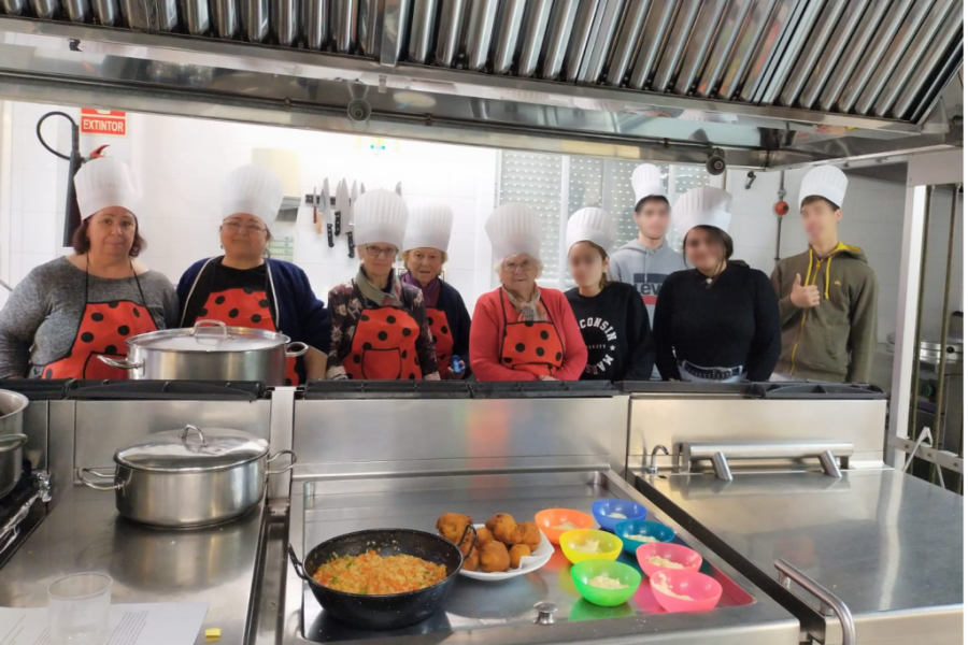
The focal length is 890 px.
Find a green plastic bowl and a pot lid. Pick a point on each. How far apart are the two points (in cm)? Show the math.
Green plastic bowl: at (610, 571), depth ≈ 162.2 cm
Pot lid: at (210, 338), depth ≈ 223.8 cm
Difference across the image ≈ 100.4 cm
Depth difference = 223.8 − 162.2 = 61.6 cm
Distance = √(difference across the image² + depth difference²) = √(100.4² + 61.6²) = 117.8 cm
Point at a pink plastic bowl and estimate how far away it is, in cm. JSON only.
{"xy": [685, 587], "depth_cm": 158.7}
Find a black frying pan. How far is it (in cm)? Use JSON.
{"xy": [393, 601], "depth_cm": 140.8}
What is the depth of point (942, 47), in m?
1.976
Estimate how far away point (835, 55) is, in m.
1.953
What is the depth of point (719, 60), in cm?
192.8
